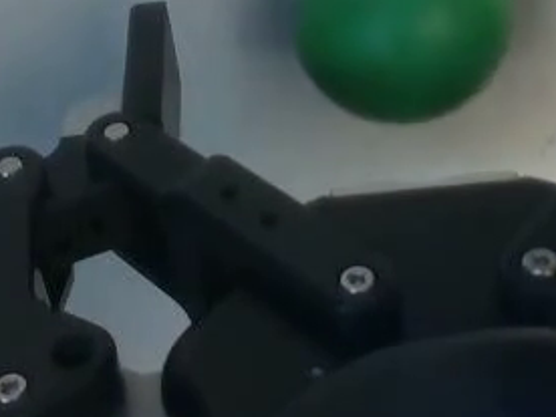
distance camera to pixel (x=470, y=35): 0.236 metres
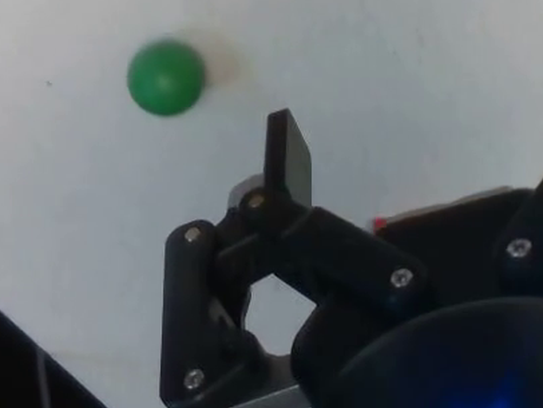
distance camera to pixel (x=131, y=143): 0.542 metres
